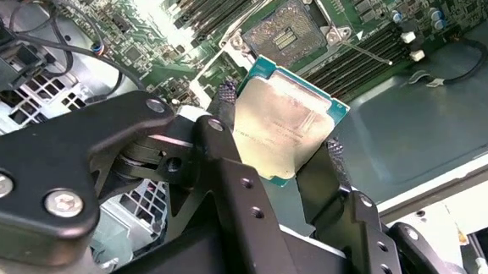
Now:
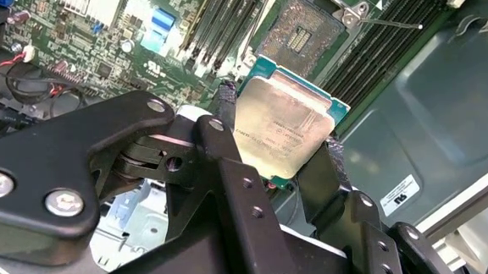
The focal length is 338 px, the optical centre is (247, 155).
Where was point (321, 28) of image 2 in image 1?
[307, 36]
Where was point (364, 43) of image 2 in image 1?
[337, 63]
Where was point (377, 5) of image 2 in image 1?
[357, 34]
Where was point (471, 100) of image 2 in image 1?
[407, 135]
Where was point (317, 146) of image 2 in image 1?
moved
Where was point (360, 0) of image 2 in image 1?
[346, 25]
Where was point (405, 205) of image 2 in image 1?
hidden
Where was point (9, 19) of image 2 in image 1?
out of view
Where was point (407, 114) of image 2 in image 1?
[353, 133]
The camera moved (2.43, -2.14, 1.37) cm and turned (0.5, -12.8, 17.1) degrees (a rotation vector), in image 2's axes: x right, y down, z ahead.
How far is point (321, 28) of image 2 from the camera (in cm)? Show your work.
Match in image 1: (307, 36)
Lens distortion: small
Corrected for the turn = (307, 36) rotated by (-0.5, 12.8, -17.1) degrees = (347, 8)
Parallax in x = 347 - 321 = 26 px
Pixels from centre = 347 - 247 = 100 px
Depth = (focal length * move right - pixels from centre * move ahead) / parallax = (338 * 2.43 - 100 * 1.37) / 26 = (821.34 - 137) / 26 = 684.34 / 26 = 26.3 cm
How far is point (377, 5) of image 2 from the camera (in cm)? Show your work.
Match in image 1: (357, 34)
Lens distortion: small
Corrected for the turn = (357, 34) rotated by (-0.5, 12.8, -17.1) degrees = (401, -15)
Parallax in x = 401 - 377 = 24 px
Pixels from centre = 401 - 247 = 154 px
Depth = (focal length * move right - pixels from centre * move ahead) / parallax = (338 * 2.43 - 154 * 1.37) / 24 = (821.34 - 210.98) / 24 = 610.36 / 24 = 25.4 cm
